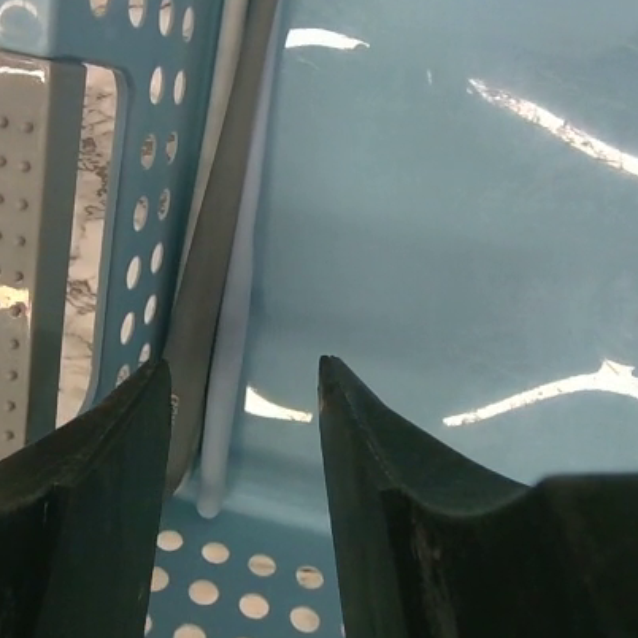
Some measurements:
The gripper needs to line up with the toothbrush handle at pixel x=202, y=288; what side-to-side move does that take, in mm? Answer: left by 13 mm
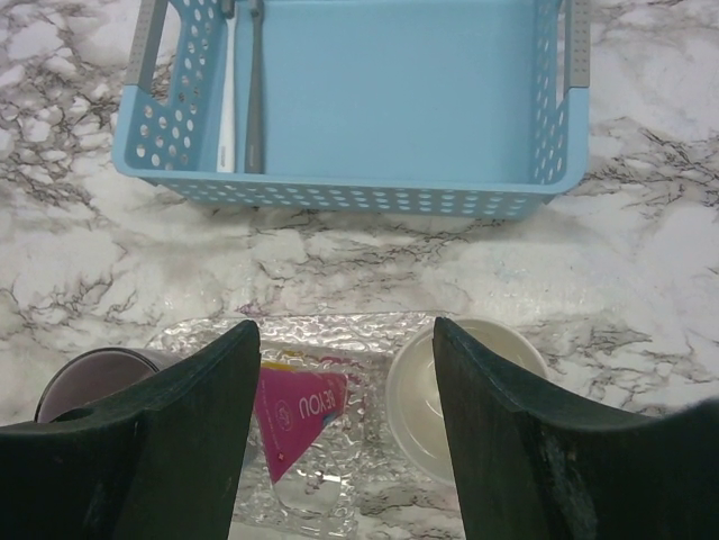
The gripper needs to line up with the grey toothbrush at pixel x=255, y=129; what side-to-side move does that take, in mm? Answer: left by 81 mm
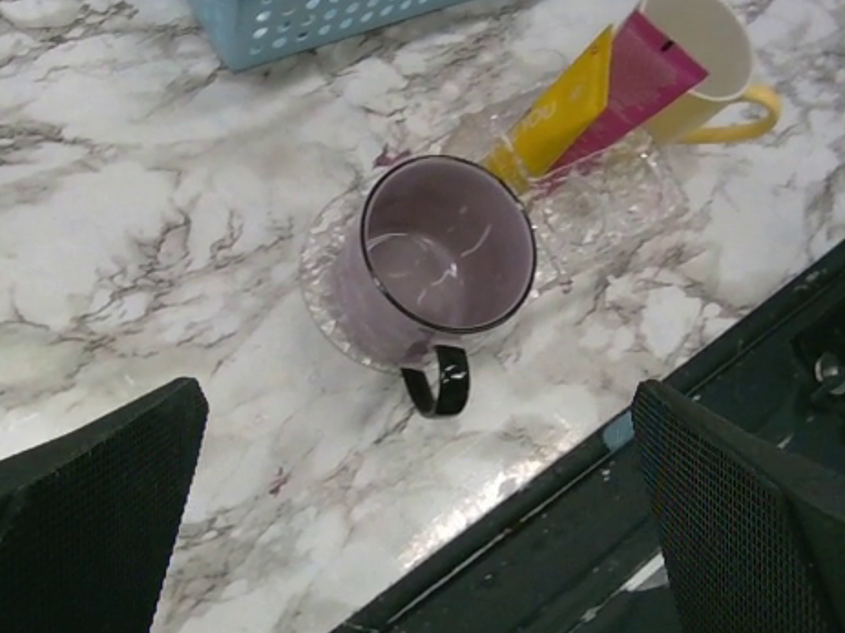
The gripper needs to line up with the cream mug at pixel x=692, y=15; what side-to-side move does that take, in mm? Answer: right by 156 mm
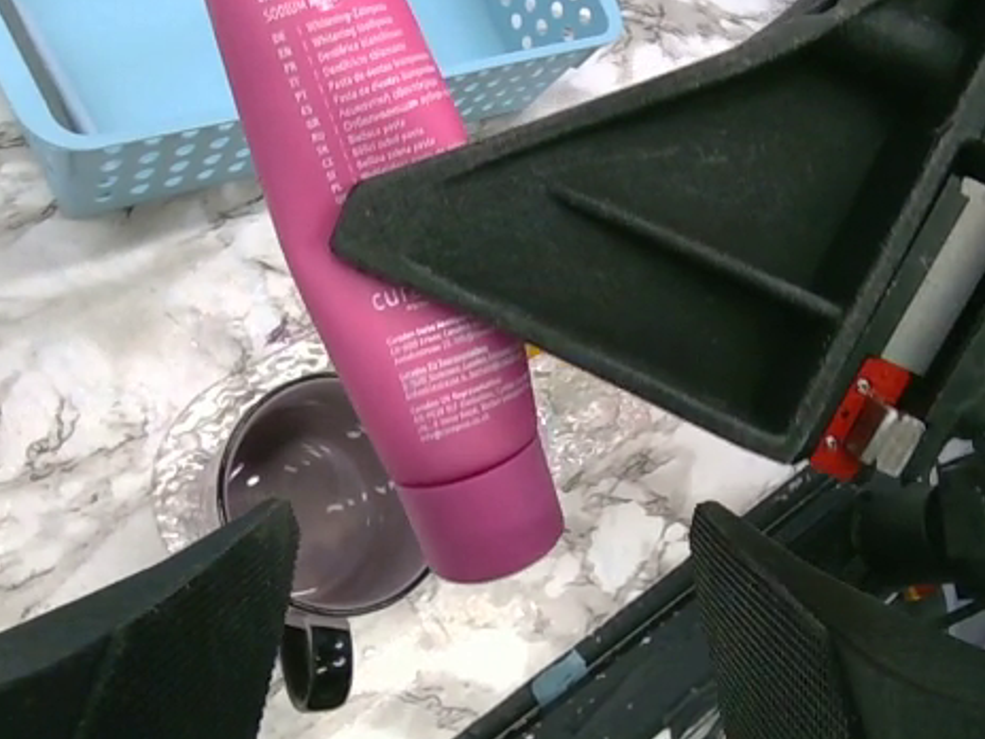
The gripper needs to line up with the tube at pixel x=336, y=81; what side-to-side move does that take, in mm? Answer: left by 23 mm
